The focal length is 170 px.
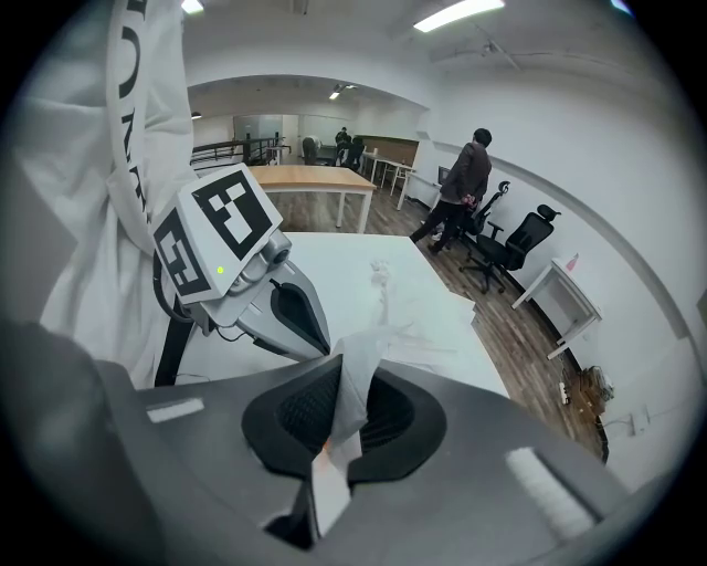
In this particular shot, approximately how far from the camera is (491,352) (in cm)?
100.8

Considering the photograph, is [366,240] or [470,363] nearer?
[470,363]

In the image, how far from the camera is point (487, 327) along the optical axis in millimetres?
1173

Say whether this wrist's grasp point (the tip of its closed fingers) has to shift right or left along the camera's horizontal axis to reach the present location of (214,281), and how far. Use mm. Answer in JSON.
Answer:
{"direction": "left", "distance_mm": 70}

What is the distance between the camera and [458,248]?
82.69 inches

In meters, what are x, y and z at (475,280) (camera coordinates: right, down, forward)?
(1.376, 0.035, 1.623)

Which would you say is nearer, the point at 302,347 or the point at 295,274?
the point at 302,347

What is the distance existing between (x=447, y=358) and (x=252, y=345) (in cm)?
33.2

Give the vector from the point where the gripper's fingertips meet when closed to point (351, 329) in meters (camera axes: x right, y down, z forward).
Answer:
(0.004, 0.043, 0.186)

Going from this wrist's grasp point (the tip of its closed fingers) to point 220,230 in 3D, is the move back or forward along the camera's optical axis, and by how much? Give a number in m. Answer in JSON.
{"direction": "back", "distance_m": 0.026}

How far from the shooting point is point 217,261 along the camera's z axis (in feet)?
0.257

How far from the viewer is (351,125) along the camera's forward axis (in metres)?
4.289

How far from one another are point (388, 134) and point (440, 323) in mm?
5232

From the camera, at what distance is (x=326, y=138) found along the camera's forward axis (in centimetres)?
436.3

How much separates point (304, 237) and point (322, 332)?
0.388 metres

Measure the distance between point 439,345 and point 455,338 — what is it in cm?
4.5

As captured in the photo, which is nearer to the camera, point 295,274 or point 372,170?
point 295,274

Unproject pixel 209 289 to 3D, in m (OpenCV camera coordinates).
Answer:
(-0.083, 0.007, 0.078)

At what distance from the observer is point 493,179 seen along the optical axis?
5.488ft

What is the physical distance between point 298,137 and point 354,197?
11.425ft

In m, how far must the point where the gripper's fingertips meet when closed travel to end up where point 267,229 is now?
0.110

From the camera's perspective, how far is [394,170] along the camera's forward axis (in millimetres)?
3505

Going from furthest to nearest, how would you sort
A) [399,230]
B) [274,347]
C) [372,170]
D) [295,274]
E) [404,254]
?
1. [372,170]
2. [399,230]
3. [404,254]
4. [295,274]
5. [274,347]

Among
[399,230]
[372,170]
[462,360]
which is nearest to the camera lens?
[462,360]

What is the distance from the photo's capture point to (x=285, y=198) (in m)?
2.529

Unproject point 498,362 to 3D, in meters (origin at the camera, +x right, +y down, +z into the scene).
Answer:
(1.112, 0.649, 0.945)

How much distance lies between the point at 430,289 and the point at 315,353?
0.308 m
